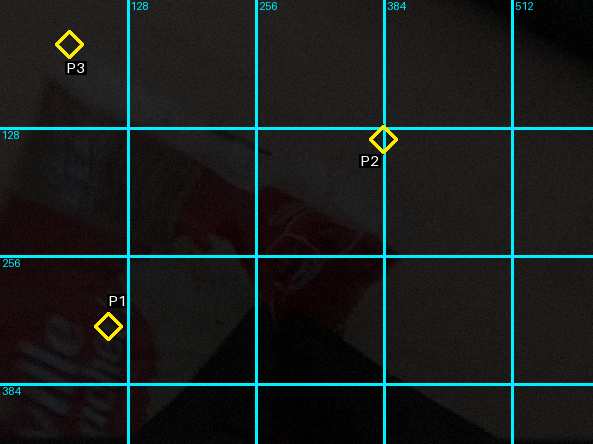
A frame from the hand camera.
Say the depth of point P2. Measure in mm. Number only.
162
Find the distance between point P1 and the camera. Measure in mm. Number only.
132
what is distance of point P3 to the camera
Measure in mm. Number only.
163
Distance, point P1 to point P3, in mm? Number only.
93
